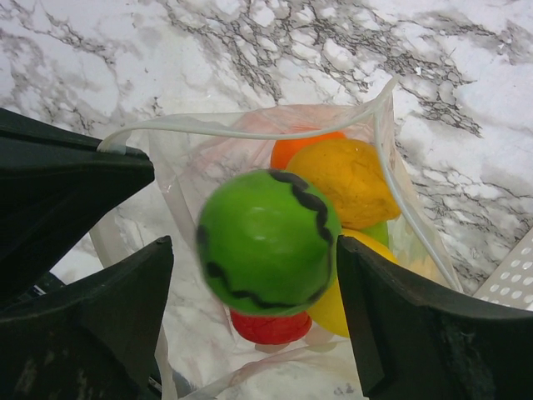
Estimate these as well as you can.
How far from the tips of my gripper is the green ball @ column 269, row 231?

0.4 inches

